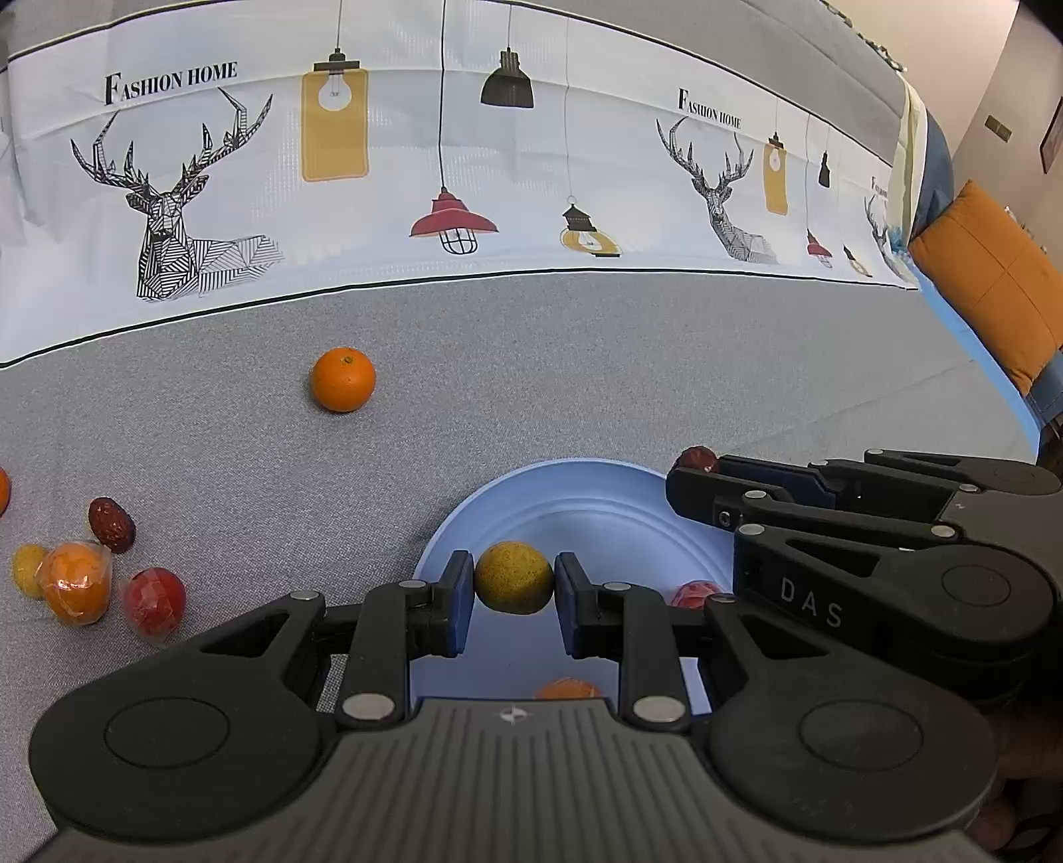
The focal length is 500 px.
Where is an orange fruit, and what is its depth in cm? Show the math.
Position in the image: (345, 376)
Edges: (328, 409), (357, 350)
Span in the image = √((357 − 328)² + (409 − 350)²) = 66 px
True span ≈ 3.8 cm
Depth = focal length × true span / span in the image = 500 × 3.8 / 66 = 28.8 cm
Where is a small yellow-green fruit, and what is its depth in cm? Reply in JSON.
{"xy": [515, 576], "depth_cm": 14.1}
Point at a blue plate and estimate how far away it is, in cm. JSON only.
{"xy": [603, 510], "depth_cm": 26.9}
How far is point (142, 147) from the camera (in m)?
0.28
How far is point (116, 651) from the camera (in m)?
0.16
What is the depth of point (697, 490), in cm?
17.0
